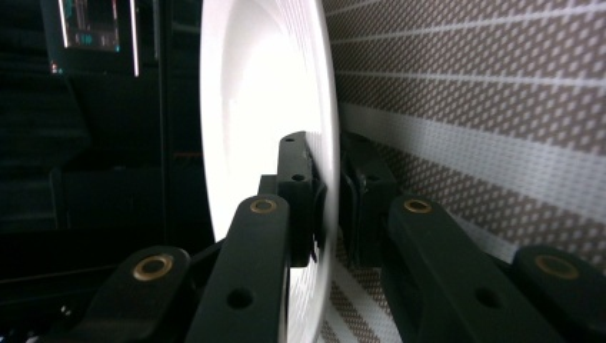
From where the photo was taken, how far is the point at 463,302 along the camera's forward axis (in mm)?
50

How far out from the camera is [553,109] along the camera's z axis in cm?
6.9

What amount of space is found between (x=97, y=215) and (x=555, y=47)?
5.912 ft

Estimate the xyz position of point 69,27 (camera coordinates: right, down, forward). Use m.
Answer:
(-1.076, -0.662, 1.421)

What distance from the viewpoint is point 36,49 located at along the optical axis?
69.55 inches

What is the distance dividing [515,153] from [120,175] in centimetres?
168.5

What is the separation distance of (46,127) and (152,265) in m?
2.45

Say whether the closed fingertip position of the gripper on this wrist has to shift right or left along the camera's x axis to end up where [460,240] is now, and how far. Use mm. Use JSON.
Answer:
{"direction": "right", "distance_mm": 23}

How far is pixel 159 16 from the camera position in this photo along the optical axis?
1.01 m

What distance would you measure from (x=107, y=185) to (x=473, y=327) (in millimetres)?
1724

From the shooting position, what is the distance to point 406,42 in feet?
0.36

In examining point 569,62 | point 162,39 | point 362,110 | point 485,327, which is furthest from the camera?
point 162,39

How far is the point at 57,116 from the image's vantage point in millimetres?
1915

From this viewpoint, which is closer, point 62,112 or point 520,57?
point 520,57

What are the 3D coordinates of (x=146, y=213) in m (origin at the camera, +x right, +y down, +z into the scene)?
(-0.801, 0.222, 1.591)

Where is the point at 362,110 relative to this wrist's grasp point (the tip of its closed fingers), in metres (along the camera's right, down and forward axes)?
(0.016, -0.033, 0.024)

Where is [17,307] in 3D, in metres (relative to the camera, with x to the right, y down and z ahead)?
(-0.949, 0.459, 1.030)

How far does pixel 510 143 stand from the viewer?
0.258 feet

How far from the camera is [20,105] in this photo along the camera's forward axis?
1841 millimetres

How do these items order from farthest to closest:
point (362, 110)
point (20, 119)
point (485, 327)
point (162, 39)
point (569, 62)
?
point (20, 119)
point (162, 39)
point (362, 110)
point (569, 62)
point (485, 327)

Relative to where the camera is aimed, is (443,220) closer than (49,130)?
Yes

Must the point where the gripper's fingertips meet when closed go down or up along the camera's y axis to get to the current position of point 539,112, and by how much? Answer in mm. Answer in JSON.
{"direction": "up", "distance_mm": 20}

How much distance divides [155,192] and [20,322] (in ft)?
2.30

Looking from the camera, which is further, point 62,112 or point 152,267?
point 62,112

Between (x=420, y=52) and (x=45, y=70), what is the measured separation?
2374 millimetres

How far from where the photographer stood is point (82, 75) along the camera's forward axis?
1549 mm

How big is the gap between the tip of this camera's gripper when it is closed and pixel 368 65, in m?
0.06
